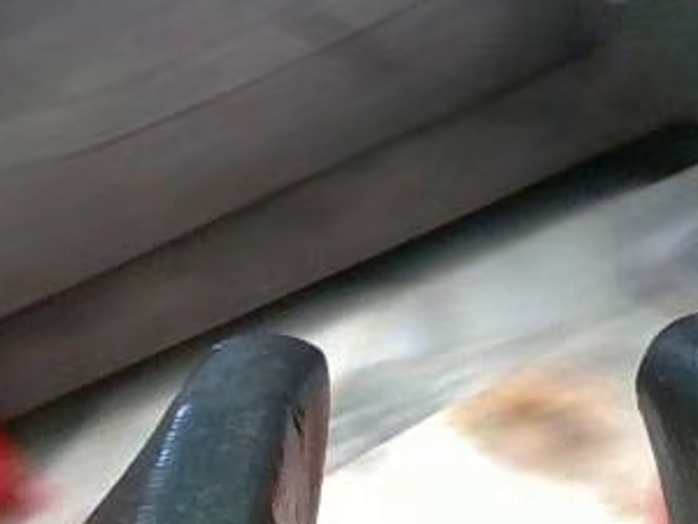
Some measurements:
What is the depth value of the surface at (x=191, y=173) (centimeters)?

Estimated at 89.5 centimeters.

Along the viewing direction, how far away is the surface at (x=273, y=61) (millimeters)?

It's roughly 875 millimeters from the lens.

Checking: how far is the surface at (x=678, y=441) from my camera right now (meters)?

I'd say 0.088 meters.

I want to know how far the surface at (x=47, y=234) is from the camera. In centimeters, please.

It's 88.6 centimeters away.

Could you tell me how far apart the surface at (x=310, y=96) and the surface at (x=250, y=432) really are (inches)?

It comes to 32.8 inches.

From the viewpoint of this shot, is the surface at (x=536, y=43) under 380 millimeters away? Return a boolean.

false

